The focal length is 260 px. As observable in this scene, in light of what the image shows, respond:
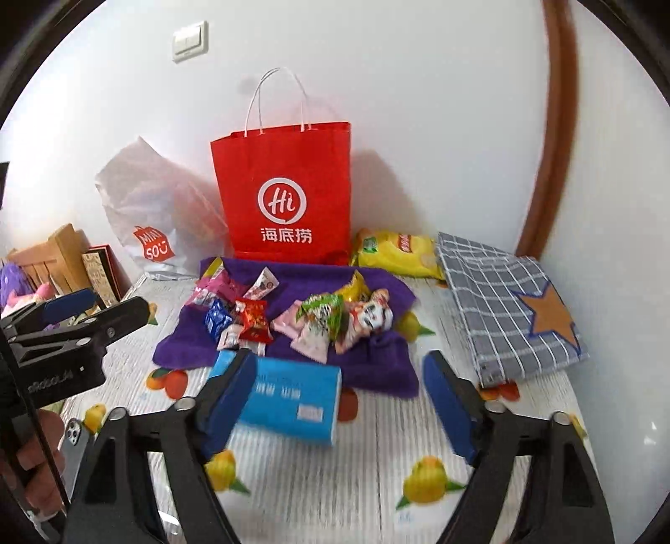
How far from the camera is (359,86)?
0.375 metres

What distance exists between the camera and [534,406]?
26.5 centimetres

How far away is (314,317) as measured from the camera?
1.128ft

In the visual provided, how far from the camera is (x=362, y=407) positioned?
0.297 m

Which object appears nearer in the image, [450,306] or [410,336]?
[410,336]

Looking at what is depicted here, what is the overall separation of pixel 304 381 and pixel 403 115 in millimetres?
481

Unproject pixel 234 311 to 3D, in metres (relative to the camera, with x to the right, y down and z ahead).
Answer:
(-0.166, 0.042, 0.378)

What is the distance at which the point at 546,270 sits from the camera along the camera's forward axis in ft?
1.590

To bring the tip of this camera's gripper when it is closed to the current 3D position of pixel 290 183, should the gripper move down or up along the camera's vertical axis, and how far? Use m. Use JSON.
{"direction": "up", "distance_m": 0.194}

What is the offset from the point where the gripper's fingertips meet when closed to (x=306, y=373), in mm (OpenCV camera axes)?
(-38, 62, 140)

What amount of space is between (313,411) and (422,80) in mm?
559

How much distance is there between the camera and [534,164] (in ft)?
1.401

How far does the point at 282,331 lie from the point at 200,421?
303 mm

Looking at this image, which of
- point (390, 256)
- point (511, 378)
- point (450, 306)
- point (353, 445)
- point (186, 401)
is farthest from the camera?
point (390, 256)

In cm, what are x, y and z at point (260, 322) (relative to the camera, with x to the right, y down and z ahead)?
(-11.4, 5.4, 35.2)

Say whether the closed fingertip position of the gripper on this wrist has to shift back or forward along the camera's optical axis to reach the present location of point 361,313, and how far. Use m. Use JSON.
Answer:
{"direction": "forward", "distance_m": 0.199}

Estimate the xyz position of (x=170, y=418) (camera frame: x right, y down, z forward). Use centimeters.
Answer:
(-5.5, 4.3, 6.1)

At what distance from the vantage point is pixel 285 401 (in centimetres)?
24.4

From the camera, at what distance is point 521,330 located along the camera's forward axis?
1.150ft

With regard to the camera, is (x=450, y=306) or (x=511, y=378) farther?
(x=450, y=306)

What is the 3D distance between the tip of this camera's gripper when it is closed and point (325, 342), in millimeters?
230

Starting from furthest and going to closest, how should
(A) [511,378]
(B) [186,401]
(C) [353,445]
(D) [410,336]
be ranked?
(D) [410,336] → (A) [511,378] → (C) [353,445] → (B) [186,401]

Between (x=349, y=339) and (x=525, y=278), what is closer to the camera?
(x=349, y=339)

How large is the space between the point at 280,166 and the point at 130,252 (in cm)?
40.1

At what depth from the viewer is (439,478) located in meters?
0.215

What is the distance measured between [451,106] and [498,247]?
0.371m

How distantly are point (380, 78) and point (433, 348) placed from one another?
483 mm
